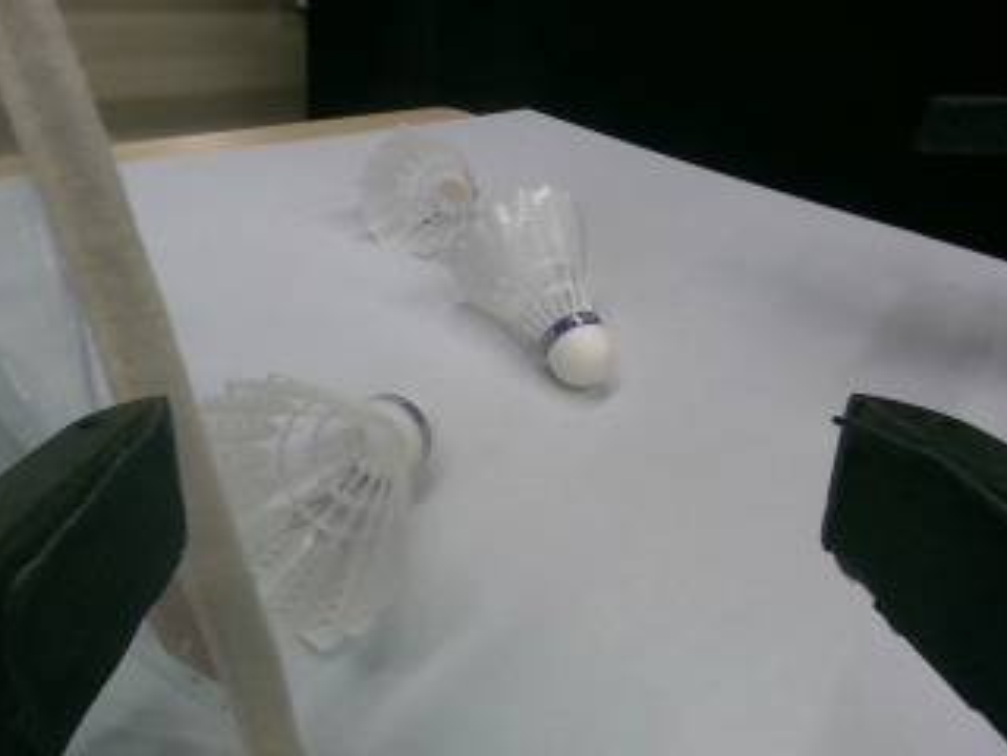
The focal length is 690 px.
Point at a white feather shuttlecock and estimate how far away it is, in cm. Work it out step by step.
Location: (517, 256)
Edge pixels: (492, 207), (609, 376)
Size in pixels = √((609 - 492)² + (376 - 207)²) = 206 px
True size ≈ 8.5 cm
Distance from the camera = focal length · true size / size in pixels = 690 · 8.5 / 206 = 28.5 cm
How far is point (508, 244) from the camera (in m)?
0.278
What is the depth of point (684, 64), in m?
0.834
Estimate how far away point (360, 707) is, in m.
0.151
